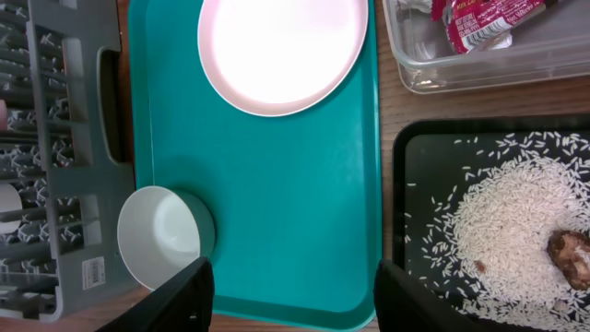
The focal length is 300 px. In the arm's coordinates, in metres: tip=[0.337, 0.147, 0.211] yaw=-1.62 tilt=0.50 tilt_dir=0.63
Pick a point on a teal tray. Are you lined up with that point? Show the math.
Teal tray: pixel (281, 173)
Going straight down, the gripper lands at: (363, 190)
Gap right in the image ≈ -0.089 m
Gap up in the image ≈ 0.014 m
Image right, in the arm's axes = (cos(yaw), sin(yaw)) = (cos(-1.62), sin(-1.62)) = (-0.049, -0.999)
Image up, in the arm's axes = (-sin(yaw), cos(yaw)) = (0.999, -0.049)
Move = gap right · image right + gap up · image up = -0.089 · (-0.049, -0.999) + 0.014 · (0.999, -0.049) = (0.018, 0.088) m
New position = tip + move = (0.337, 0.147) + (0.018, 0.088) = (0.355, 0.235) m
Distance to move = √(0.018² + 0.088²) = 0.090 m
Lined up (within 0.02 m)? 0.090 ≥ 0.02, so no
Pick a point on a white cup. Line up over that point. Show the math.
White cup: pixel (167, 229)
Going straight down, the gripper lands at: (363, 190)
Gap right in the image ≈ -0.244 m
Gap up in the image ≈ -0.062 m
Image right, in the arm's axes = (cos(yaw), sin(yaw)) = (cos(-1.62), sin(-1.62)) = (-0.049, -0.999)
Image up, in the arm's axes = (-sin(yaw), cos(yaw)) = (0.999, -0.049)
Move = gap right · image right + gap up · image up = -0.244 · (-0.049, -0.999) + (-0.062) · (0.999, -0.049) = (-0.050, 0.247) m
New position = tip + move = (0.337, 0.147) + (-0.050, 0.247) = (0.287, 0.394) m
Distance to move = √((-0.050)² + 0.247²) = 0.252 m
Lined up to begin with (within 0.02 m)? 0.252 ≥ 0.02, so no
